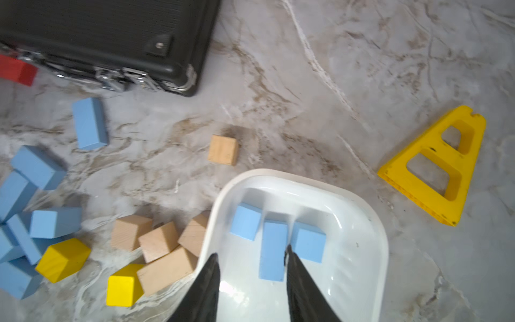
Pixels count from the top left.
To keep the blue cube at pixel (x=88, y=113) from colliding with the blue block at pixel (x=274, y=244), which sideways direction in the image should it not be moved, left or right?
right
Counting sideways only, which of the blue block at pixel (x=274, y=244) or the blue cube at pixel (x=88, y=113) sits farther from the left side of the frame?
the blue block
